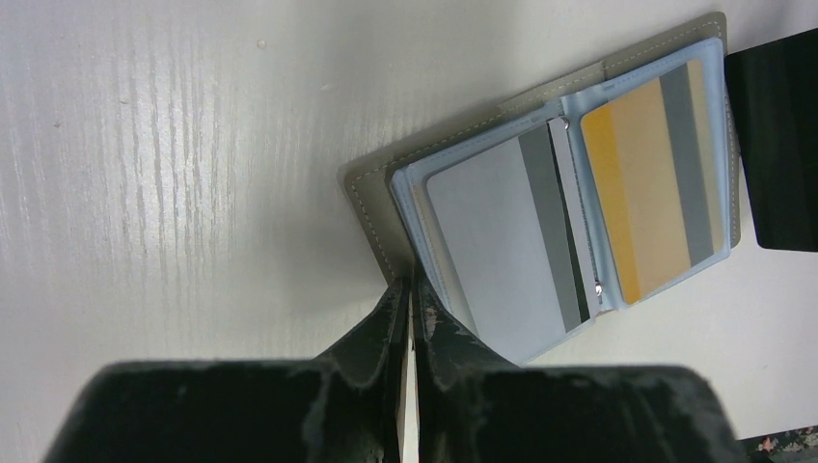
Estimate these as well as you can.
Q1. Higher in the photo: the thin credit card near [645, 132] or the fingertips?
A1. the thin credit card near [645, 132]

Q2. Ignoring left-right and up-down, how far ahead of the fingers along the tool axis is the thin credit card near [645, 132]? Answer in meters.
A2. 0.045 m

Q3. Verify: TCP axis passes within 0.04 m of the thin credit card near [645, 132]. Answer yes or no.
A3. no

